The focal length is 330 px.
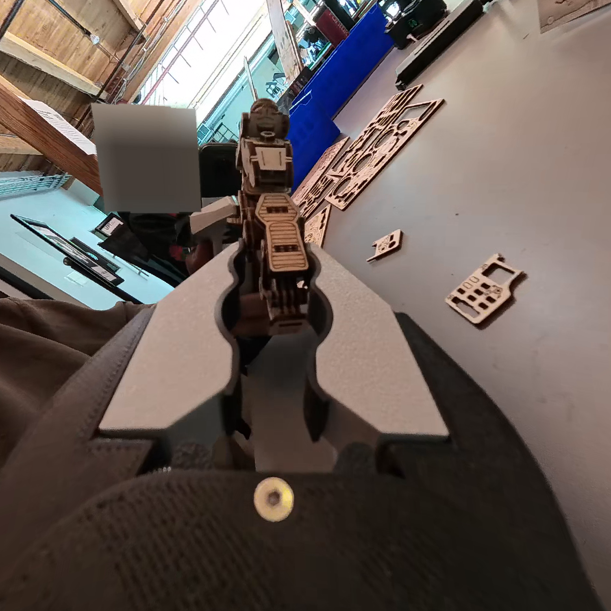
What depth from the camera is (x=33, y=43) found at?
312.9 centimetres

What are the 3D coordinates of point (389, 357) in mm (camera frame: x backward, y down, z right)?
(-83, 12, 19)

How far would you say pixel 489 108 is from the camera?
287 mm

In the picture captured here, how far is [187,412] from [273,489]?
23 mm

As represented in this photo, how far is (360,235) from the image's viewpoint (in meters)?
0.331

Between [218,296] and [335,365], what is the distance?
4.1 centimetres

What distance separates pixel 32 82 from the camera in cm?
342.3

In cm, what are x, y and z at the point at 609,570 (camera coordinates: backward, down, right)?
(-10.5, 7.1, 8.1)

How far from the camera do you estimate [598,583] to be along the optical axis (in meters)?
0.105

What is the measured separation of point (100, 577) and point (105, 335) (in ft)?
1.325

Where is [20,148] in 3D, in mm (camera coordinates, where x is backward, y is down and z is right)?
(-3691, -2023, -3681)

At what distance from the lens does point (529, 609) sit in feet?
0.154

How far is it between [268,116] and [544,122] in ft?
0.662

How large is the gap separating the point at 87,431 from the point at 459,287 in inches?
7.39

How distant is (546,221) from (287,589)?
20.3cm

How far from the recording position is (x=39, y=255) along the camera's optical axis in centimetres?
350.8

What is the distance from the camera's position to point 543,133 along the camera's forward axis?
221mm

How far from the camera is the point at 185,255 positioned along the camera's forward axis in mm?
1231
